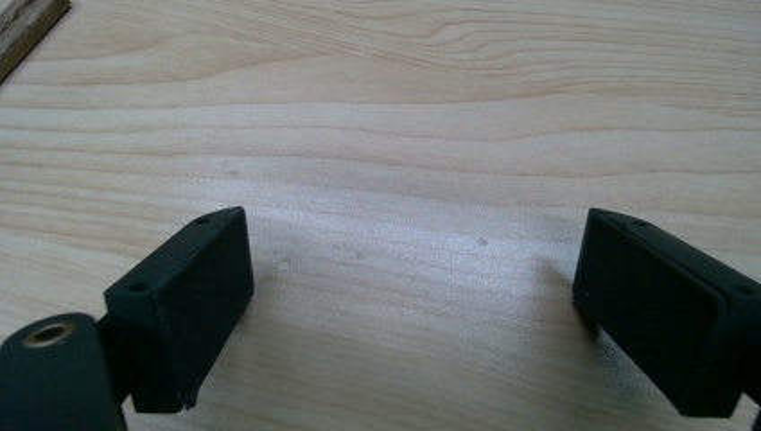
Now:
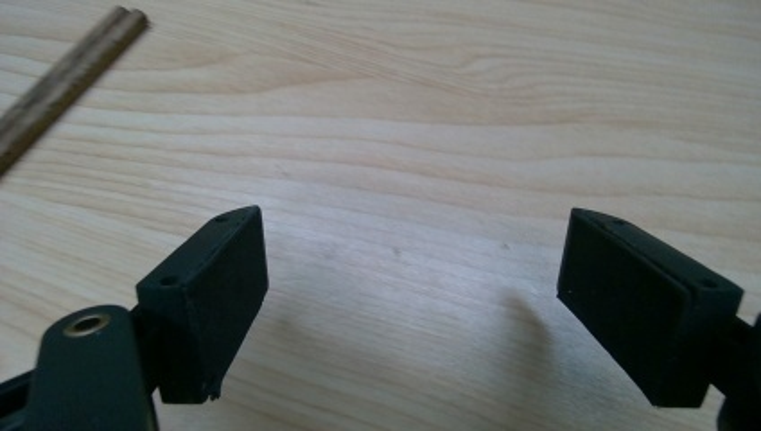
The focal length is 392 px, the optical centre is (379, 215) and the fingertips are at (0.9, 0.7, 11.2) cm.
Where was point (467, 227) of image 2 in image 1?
[439, 221]
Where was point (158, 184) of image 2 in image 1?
[86, 193]
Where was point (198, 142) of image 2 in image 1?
[131, 141]
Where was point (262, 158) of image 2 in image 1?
[205, 156]
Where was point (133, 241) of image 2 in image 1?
[57, 263]
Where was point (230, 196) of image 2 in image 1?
[170, 203]
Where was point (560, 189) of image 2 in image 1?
[544, 171]
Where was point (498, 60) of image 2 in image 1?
[470, 26]
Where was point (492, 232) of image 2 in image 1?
[468, 226]
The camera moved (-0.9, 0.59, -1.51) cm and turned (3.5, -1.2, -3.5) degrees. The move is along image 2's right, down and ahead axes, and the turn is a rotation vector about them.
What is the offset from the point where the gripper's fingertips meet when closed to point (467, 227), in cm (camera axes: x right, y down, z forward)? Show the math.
Match in image 1: (439, 221)
Lens distortion: small
Without the rotation = (439, 221) rotated by (-3.5, 1.2, 3.5) degrees = (446, 249)
Parallax in y = 249 - 227 = 22 px
Pixels from centre = 249 - 215 = 34 px
Depth = (focal length * move down - pixels from centre * move ahead) / parallax = (392 * 0.59 - 34 * (-1.51)) / 22 = (231.28 - (-51.34)) / 22 = 282.62 / 22 = 12.8 cm
Right of the camera = (x - centre x) * depth / focal length = (467 - 379) * 12.8 / 392 = 2.9 cm
Down from the camera = (y - centre y) * depth / focal length = (227 - 215) * 12.8 / 392 = 0.4 cm
Offset = (right, down, depth) - fingertips = (2.9, 0.4, 12.8) - (0.9, 0.7, 11.2) = (2.0, -0.3, 1.6) cm
Would the fingertips close on that exact spot? no
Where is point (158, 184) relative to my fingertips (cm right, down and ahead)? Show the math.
Match in image 1: (86, 193)
Lens distortion: small
Without the rotation = (86, 193) rotated by (-3.5, 1.2, 3.5) degrees = (101, 200)
Parallax in x = 101 - 158 = -57 px
Pixels from centre = 101 - 379 = -278 px
Depth = (focal length * move right - pixels from centre * move ahead) / parallax = (392 * (-0.9) - (-278) * (-1.51)) / (-57) = (-352.8 - 419.78) / (-57) = -772.58 / (-57) = 13.6 cm
Right of the camera = (x - centre x) * depth / focal length = (158 - 379) * 13.6 / 392 = -7.7 cm
Down from the camera = (y - centre y) * depth / focal length = (184 - 215) * 13.6 / 392 = -1.1 cm
Offset = (right, down, depth) - fingertips = (-7.7, -1.1, 13.6) - (0.9, 0.7, 11.2) = (-8.6, -1.8, 2.4) cm
Would the fingertips close on that exact spot? no
